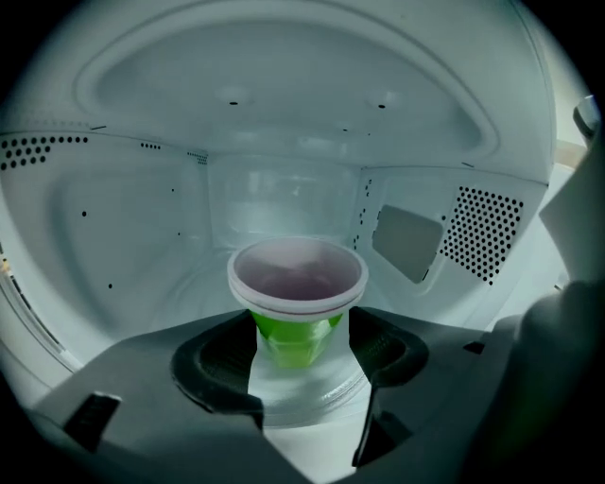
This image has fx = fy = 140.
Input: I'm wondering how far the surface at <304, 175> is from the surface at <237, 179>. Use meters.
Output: About 0.148 meters, straight-line.
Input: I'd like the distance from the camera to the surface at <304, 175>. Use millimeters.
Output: 302 millimeters, roughly.
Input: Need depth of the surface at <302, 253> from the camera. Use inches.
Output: It's 3.7 inches away.
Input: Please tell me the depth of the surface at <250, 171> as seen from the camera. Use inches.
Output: The depth is 11.1 inches.
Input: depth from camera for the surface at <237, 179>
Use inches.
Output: Approximately 11.2 inches.
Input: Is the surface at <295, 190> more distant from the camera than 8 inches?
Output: yes
